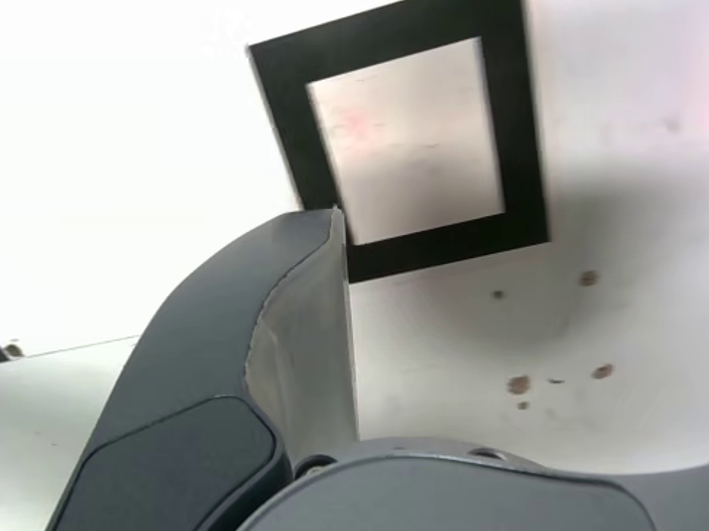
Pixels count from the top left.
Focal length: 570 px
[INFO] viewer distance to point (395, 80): 20.7 centimeters
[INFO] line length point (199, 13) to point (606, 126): 15.4 centimeters
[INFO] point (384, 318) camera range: 26.1 centimeters
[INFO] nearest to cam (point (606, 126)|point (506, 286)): Point (606, 126)
